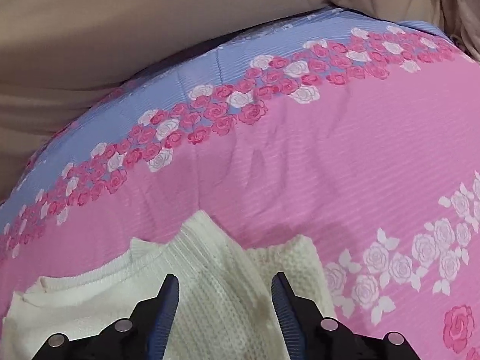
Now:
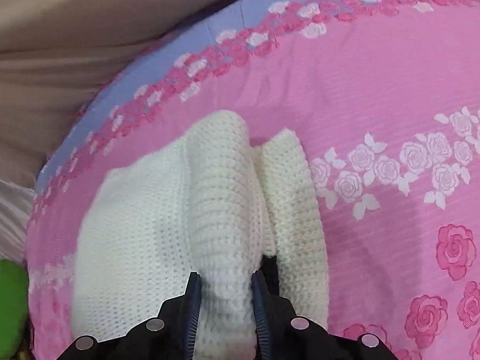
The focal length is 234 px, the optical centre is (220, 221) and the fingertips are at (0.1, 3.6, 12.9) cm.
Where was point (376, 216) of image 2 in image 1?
[391, 317]
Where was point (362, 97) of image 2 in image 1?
[372, 182]
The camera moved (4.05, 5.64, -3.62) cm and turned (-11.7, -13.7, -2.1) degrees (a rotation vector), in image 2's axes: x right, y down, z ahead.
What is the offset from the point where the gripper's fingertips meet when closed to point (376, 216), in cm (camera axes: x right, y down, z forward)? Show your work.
Same point in image 1: (391, 317)
Lens distortion: too large to triangulate
Depth ≈ 14.3 cm
Right of the camera ≈ 11.3 cm
Down from the camera ≈ -0.4 cm
Offset = (right, down, depth) - fingertips = (11.3, -0.4, 14.3) - (0.1, 3.6, 12.9) = (11.2, -4.0, 1.4) cm
If I closed now, would that point be between the fingertips? no
